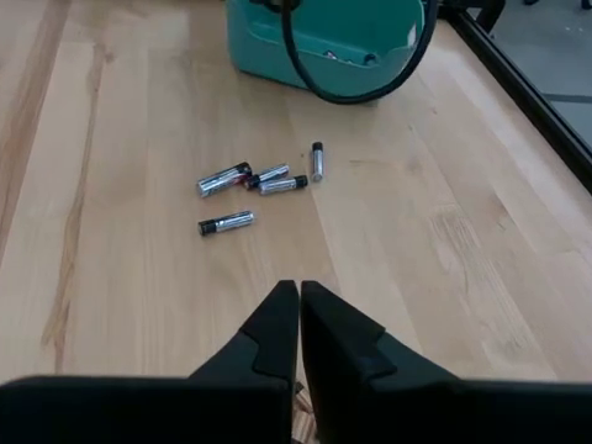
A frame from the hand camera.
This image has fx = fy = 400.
Q: From fingertips to the silver battery at pixel <279, 185>, what's the distance?
A: Approximately 238 mm.
